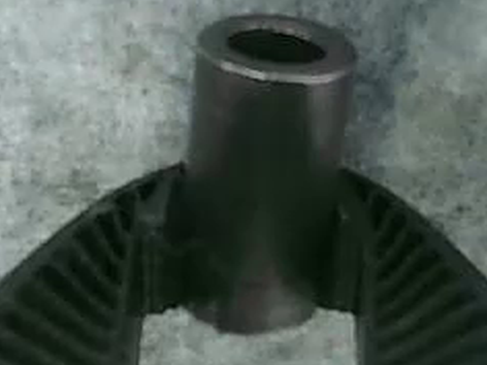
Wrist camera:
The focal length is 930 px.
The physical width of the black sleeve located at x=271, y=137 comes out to 0.02 m.
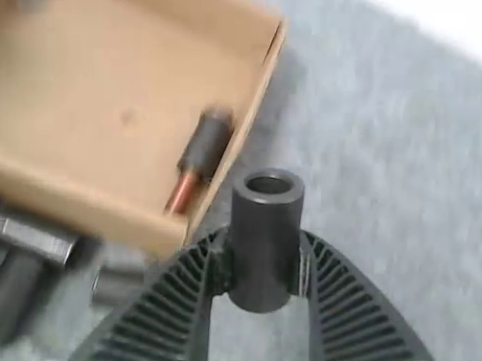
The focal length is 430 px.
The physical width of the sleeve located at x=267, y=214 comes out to 0.02 m.
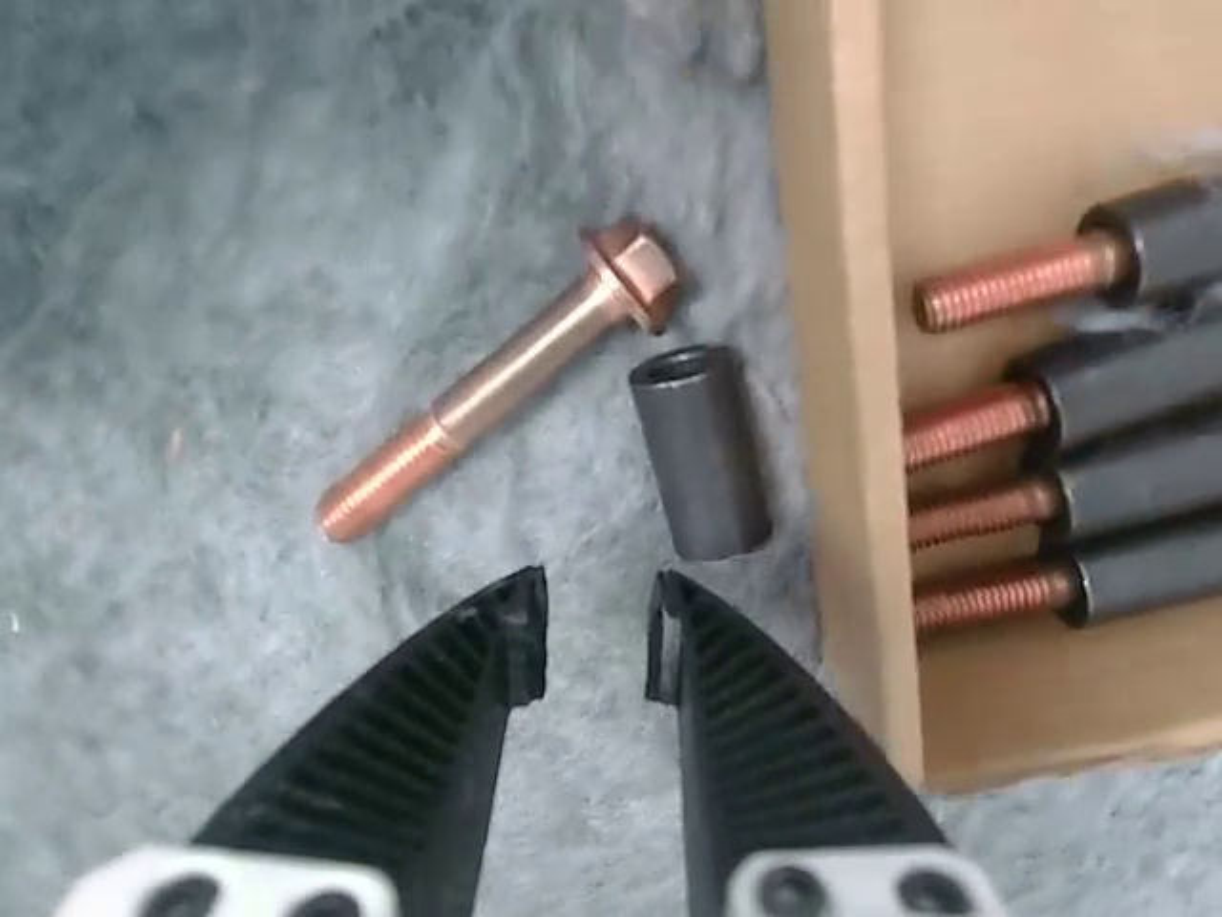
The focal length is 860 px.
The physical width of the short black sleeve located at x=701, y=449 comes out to 0.02 m.
